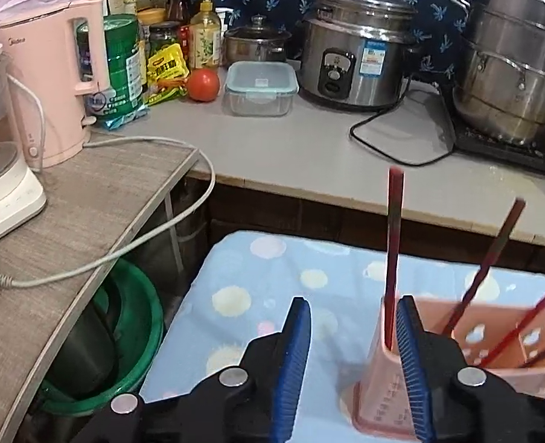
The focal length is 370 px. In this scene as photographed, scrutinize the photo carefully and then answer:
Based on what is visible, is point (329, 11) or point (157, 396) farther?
point (329, 11)

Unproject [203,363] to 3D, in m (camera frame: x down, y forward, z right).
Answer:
(0.149, 0.374, -0.079)

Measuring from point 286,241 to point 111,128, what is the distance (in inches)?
16.74

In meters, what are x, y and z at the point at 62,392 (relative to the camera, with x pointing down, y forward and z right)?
(0.275, 0.498, -0.363)

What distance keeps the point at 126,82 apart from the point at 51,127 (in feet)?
0.643

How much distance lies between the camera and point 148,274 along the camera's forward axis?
29.03 inches

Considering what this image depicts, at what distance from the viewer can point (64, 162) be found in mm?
544

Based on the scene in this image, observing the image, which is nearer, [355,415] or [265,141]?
[355,415]

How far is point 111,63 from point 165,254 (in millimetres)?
374

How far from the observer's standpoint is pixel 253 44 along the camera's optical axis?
2.867ft

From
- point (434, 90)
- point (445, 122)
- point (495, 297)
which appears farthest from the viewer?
point (434, 90)

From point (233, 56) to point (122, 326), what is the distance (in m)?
0.697

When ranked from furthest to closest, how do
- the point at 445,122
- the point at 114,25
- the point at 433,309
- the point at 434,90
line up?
1. the point at 434,90
2. the point at 445,122
3. the point at 114,25
4. the point at 433,309

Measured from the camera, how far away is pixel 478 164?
646 millimetres

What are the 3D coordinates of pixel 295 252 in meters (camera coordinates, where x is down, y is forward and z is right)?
(0.042, 0.507, 0.031)

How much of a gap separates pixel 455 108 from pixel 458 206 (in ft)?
1.016

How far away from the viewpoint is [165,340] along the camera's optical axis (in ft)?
1.310

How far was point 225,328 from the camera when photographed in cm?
41.1

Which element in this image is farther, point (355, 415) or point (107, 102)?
point (107, 102)

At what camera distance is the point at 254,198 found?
70.7 centimetres

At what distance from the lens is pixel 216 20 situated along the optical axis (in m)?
0.851

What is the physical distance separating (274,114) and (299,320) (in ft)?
2.210

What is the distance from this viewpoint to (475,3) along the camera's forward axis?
564mm
